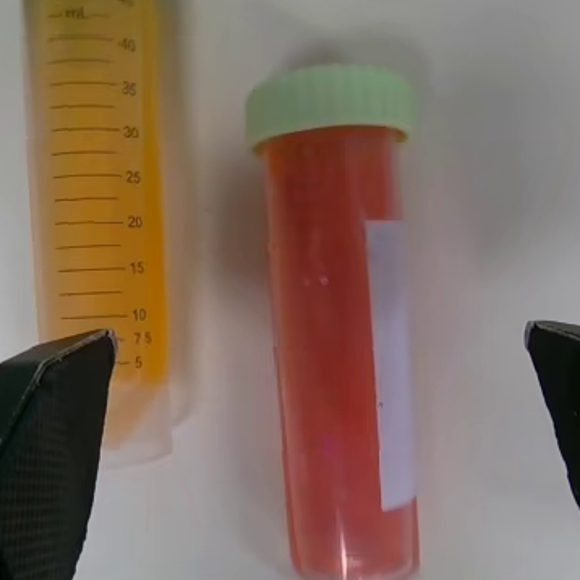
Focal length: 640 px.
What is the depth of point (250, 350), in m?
0.15
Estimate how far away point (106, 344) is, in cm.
10.1
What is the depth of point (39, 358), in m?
0.08
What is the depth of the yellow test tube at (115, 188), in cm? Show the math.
Actual size: about 2.7 cm
Endpoints: (35, 196), (162, 184)
Size in pixels = sqrt((162 - 35)^2 + (196 - 184)^2) = 128 px
Distance from the camera = focal length * actual size / size in pixels = 640 * 2.7 / 128 = 13.5 cm
